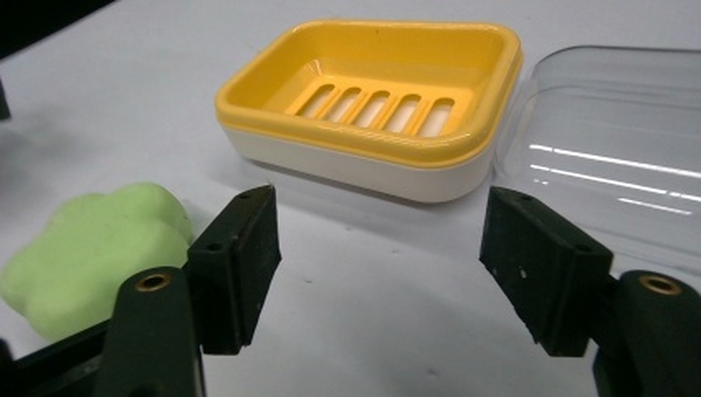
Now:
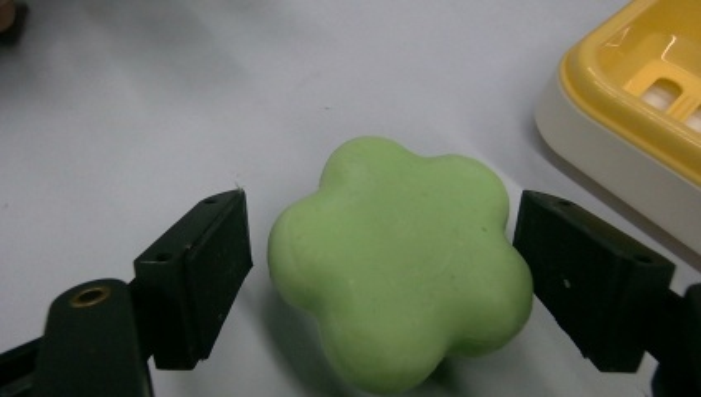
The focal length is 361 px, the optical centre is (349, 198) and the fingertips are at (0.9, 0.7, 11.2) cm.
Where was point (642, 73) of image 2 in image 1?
[308, 88]
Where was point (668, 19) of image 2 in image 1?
[305, 53]
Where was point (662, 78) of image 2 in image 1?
[322, 85]
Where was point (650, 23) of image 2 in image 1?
[280, 63]
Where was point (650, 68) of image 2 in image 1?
[314, 83]
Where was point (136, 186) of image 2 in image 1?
out of view
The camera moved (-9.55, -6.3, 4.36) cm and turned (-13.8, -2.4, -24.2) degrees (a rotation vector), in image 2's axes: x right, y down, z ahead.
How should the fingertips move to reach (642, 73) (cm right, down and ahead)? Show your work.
Same point in image 1: (308, 88)
Lens distortion: small
Corrected for the turn = (308, 88) rotated by (13.8, 2.4, 24.2) degrees = (393, -19)
Shift in x = 393 - 642 = -249 px
Pixels from centre = 393 - 349 = 44 px
Depth = (focal length * move right - pixels from centre * move ahead) / shift = (361 * (-9.55) - 44 * 4.36) / (-249) = (-3447.55 - 191.84) / (-249) = -3639.39 / (-249) = 14.6 cm
Right of the camera ~ 12.0 cm
Down from the camera ~ -5.1 cm
Offset = (right, down, depth) - fingertips = (12.0, -5.1, 14.6) - (0.9, 0.7, 11.2) = (11.1, -5.8, 3.4) cm
Between the fingers? no
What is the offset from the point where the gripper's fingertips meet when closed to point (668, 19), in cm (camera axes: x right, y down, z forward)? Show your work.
Same point in image 1: (305, 53)
Lens distortion: small
Corrected for the turn = (305, 53) rotated by (13.8, 2.4, 24.2) degrees = (407, -62)
Shift in x = 407 - 668 = -261 px
Pixels from centre = 407 - 349 = 58 px
Depth = (focal length * move right - pixels from centre * move ahead) / shift = (361 * (-9.55) - 58 * 4.36) / (-261) = (-3447.55 - 252.88) / (-261) = -3700.43 / (-261) = 14.2 cm
Right of the camera = (x - centre x) * depth / focal length = (668 - 349) * 14.2 / 361 = 12.5 cm
Down from the camera = (y - centre y) * depth / focal length = (19 - 198) * 14.2 / 361 = -7.0 cm
Offset = (right, down, depth) - fingertips = (12.5, -7.0, 14.2) - (0.9, 0.7, 11.2) = (11.6, -7.7, 3.0) cm
Between the fingers? no
